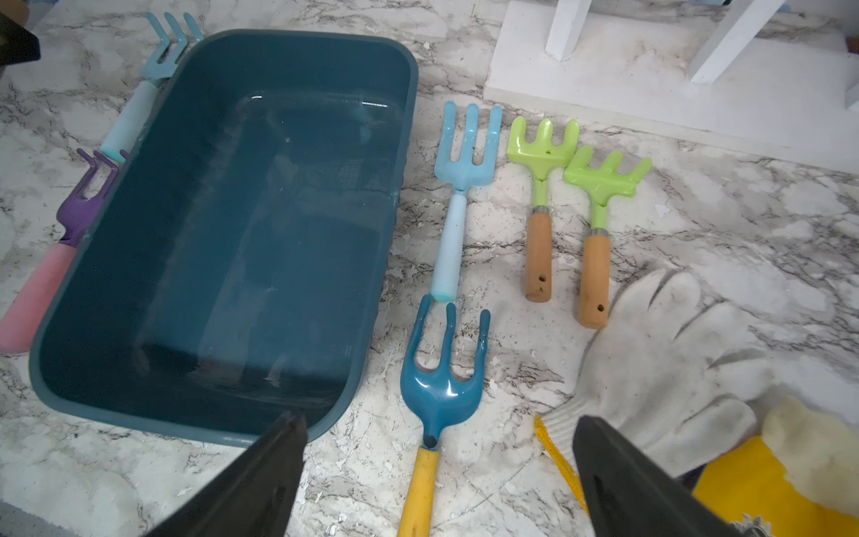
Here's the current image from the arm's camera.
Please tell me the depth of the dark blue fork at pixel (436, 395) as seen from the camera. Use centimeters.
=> 25.0 centimeters
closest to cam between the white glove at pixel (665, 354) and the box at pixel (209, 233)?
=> the white glove
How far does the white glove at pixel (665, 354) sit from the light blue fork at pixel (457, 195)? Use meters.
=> 0.224 meters
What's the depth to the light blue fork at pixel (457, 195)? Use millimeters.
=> 302 millimeters
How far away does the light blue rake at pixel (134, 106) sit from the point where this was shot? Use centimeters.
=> 34.9 centimeters
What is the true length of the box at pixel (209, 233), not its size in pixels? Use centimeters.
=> 35.2 centimeters
